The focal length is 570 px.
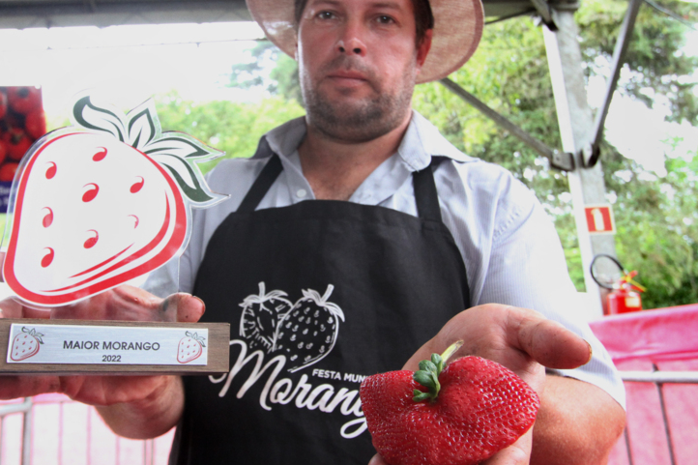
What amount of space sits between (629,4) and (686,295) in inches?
296

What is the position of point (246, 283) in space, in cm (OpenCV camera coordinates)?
(-22, 11, 120)

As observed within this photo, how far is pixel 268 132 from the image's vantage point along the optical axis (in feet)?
4.85

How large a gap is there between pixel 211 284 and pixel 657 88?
11899mm

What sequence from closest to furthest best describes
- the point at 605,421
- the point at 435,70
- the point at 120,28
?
the point at 605,421 → the point at 435,70 → the point at 120,28

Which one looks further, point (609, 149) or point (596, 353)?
point (609, 149)

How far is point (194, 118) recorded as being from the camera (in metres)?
3.20

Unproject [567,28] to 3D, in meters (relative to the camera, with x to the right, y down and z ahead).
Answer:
(2.01, -1.88, 5.35)

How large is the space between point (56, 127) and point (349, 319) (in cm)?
65

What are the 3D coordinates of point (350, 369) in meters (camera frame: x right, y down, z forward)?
(0.00, 0.26, 1.11)

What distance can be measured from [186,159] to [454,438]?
2.09 feet

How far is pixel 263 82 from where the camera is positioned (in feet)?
32.2

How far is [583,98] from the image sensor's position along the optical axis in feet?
17.7

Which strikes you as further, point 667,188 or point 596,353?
point 667,188

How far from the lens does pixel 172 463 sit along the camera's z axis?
4.17 feet

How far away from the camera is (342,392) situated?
1106 mm

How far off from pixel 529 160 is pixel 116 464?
25.4 feet

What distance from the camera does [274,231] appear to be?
124 centimetres

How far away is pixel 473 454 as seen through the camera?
666 mm

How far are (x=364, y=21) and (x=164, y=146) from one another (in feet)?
2.00

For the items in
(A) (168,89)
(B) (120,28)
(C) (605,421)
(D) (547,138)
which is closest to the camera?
(C) (605,421)

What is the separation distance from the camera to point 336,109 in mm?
1307

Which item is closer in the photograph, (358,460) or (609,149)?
(358,460)
